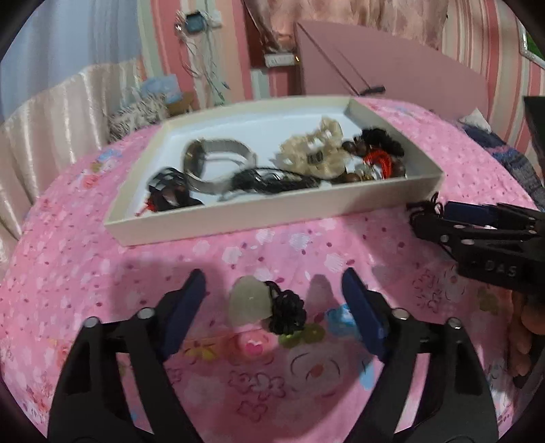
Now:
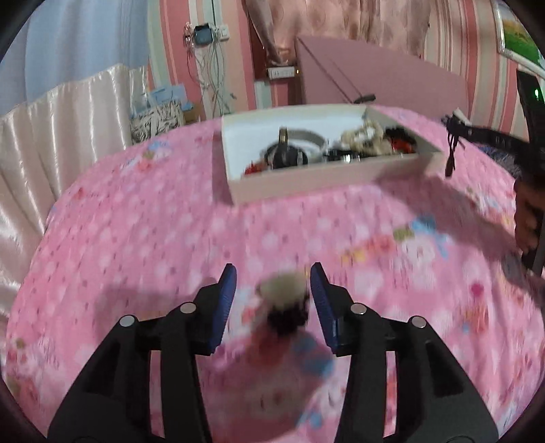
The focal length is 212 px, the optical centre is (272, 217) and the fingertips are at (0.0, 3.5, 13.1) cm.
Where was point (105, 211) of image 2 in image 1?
[50, 230]
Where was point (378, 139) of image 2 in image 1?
[334, 149]
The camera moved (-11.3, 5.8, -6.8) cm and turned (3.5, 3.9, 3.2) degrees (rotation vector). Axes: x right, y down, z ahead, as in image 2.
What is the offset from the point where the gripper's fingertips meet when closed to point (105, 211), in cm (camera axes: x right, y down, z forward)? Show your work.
Match in image 1: (50, 230)
Lens distortion: too large to triangulate
Estimated depth ~ 22.1 cm
Right of the camera ~ -22.8 cm
Down from the camera ~ -0.8 cm
Offset = (right, down, depth) - fingertips = (-22.8, -0.8, 22.1) - (0.0, 3.5, 13.1) = (-22.8, -4.3, 9.0) cm
Would the fingertips close on that exact spot? no
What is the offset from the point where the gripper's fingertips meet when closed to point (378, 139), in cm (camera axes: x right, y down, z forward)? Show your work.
Match in image 1: (334, 149)
Lens distortion: too large to triangulate
Estimated depth ~ 26.6 cm
Right of the camera ~ 15.6 cm
Down from the camera ~ -11.4 cm
Offset = (right, down, depth) - fingertips = (15.6, -11.4, 26.6) - (0.0, 3.5, 13.1) = (15.6, -14.9, 13.5) cm
Would the fingertips close on that exact spot? no
